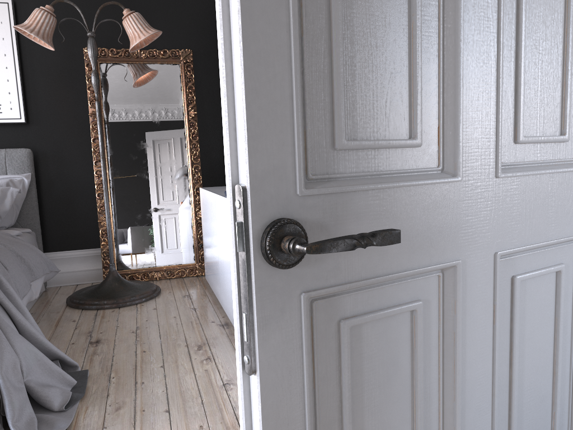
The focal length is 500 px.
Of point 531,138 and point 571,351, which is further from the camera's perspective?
point 571,351

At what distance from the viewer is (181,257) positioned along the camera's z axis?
4.84m

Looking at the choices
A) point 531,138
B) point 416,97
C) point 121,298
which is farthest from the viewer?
point 121,298

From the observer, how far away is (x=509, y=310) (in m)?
1.13

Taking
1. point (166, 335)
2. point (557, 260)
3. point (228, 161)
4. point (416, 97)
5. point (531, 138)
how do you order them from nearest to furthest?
point (228, 161)
point (416, 97)
point (531, 138)
point (557, 260)
point (166, 335)

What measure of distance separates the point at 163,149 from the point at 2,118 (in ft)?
4.59

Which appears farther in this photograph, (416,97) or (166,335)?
(166,335)

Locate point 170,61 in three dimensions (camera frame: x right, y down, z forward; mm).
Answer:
(-1103, -1562, 4738)

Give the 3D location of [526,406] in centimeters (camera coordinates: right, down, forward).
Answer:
(58, 44, 120)

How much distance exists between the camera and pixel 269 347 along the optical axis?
0.78 m

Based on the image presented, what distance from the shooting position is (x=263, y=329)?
2.52ft

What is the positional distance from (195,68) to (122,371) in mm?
3175

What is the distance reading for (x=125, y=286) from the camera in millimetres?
4165

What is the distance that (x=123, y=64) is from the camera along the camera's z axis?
4639 mm

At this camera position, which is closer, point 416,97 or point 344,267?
point 344,267

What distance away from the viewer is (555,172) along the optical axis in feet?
3.70

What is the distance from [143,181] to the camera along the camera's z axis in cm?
472

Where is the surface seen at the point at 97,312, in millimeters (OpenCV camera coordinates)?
(-1466, 674, 3839)

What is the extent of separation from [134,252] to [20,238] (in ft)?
3.47

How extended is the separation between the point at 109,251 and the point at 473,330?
3.67m

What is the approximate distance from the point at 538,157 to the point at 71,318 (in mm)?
3455

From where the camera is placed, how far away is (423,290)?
976 millimetres

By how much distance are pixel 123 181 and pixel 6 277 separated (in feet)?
5.96
